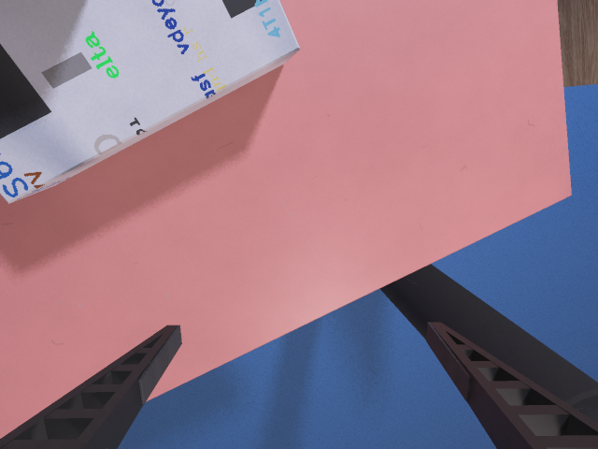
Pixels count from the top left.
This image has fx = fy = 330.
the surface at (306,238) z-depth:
195 millimetres
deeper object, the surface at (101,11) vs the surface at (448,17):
The surface at (448,17)
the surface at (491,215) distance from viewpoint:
218 millimetres
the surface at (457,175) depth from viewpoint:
203 millimetres
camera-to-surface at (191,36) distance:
119 millimetres
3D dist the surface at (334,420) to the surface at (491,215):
1335 millimetres
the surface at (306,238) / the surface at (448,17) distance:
142 millimetres
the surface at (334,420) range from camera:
1297 millimetres
